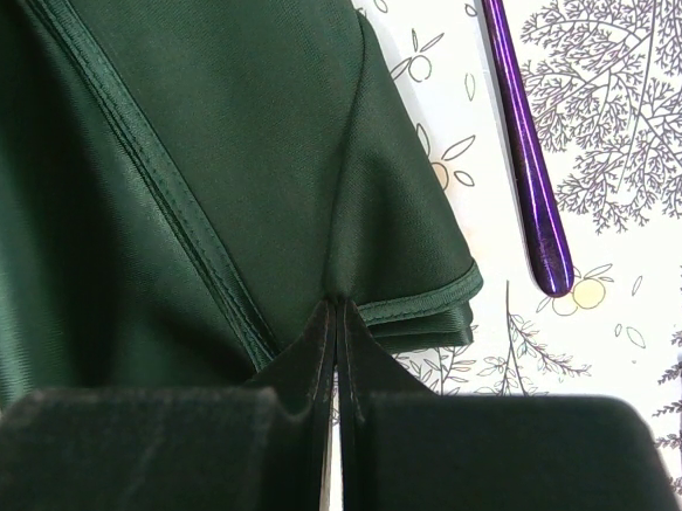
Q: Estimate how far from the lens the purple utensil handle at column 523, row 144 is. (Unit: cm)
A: Around 13 cm.
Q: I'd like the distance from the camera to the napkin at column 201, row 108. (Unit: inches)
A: It's about 5 in away.
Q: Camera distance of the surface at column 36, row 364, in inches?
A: Roughly 5 in from the viewpoint.
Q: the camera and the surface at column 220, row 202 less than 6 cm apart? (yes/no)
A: no
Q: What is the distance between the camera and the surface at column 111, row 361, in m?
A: It's 0.15 m away.
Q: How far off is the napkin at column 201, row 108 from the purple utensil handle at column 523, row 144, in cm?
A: Approximately 9 cm.
